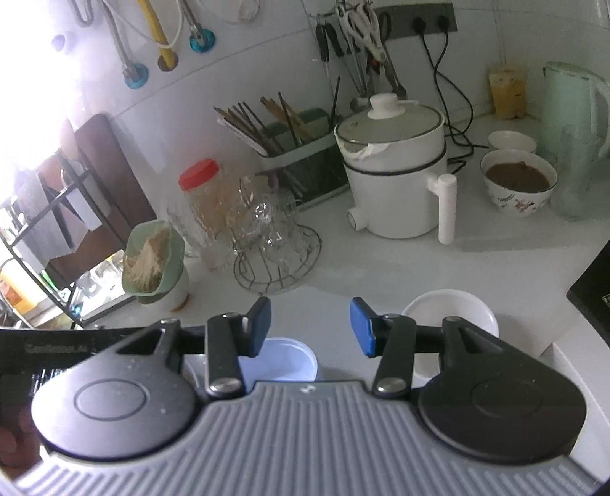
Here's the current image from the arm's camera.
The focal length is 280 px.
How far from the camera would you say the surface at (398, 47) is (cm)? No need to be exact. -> 54
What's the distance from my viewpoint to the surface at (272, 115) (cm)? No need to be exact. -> 54
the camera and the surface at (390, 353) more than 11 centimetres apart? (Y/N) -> N.
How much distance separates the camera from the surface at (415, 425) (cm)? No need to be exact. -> 4
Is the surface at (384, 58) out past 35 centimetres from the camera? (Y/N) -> Y.
